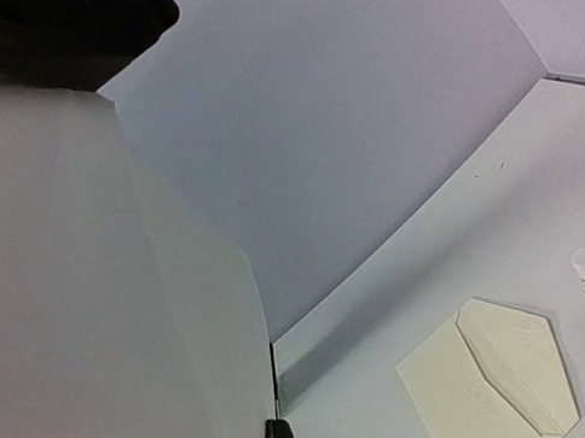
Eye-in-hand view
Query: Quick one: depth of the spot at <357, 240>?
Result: 72.2 cm
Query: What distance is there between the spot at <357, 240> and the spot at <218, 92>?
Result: 34.3 cm
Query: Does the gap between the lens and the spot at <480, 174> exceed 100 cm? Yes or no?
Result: No
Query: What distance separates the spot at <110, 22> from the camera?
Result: 11.5 cm
